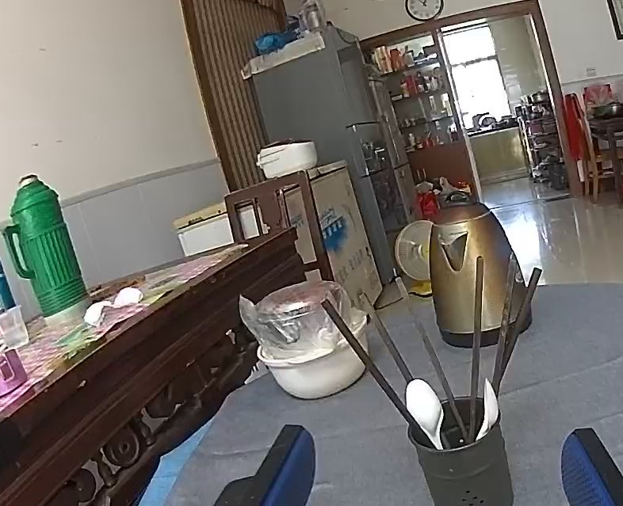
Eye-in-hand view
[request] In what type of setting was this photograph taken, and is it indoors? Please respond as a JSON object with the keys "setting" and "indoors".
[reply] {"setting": "home dining area", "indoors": true}
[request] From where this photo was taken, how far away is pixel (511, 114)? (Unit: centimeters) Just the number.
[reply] 401
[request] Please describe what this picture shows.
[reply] The picture shows a domestic room in which a utensil holder, a metallic kettle and a white bowl stand on a cloth-covered table, with a carved wooden table, a refrigerator and a doorway beyond.
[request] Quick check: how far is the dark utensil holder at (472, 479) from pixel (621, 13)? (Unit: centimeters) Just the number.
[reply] 434
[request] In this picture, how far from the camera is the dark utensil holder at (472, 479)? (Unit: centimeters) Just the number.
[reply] 32
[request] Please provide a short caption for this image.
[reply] Household items on a dining table
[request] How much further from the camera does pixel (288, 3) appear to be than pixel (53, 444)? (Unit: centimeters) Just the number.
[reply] 322
